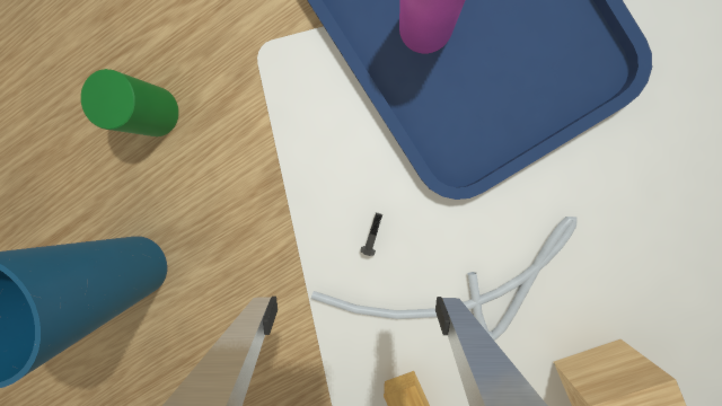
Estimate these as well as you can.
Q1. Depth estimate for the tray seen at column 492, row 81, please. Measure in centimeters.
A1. 22.5cm

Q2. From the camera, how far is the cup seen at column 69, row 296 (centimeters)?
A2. 18.0cm

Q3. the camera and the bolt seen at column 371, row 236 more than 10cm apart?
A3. yes

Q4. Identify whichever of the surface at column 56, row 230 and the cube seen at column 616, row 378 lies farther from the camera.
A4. the surface at column 56, row 230

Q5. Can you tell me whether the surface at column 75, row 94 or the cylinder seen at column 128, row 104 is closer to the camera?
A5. the cylinder seen at column 128, row 104

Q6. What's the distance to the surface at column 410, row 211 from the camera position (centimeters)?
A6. 24.2cm

